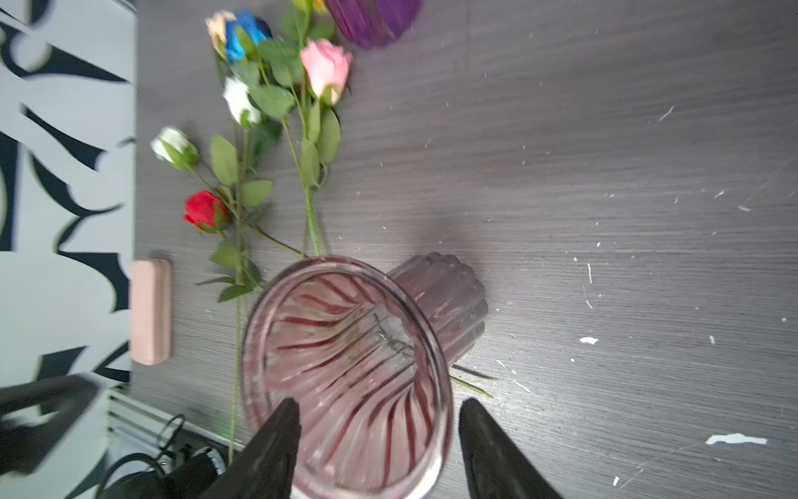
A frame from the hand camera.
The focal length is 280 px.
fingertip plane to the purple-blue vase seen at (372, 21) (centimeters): 29.0
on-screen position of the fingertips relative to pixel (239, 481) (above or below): above
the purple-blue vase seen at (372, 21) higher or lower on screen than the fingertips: higher
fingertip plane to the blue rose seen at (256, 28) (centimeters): 36.6
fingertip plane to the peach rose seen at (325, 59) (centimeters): 31.2
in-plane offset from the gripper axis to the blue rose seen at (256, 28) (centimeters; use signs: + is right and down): [-15.3, -16.3]
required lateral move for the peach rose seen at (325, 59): left
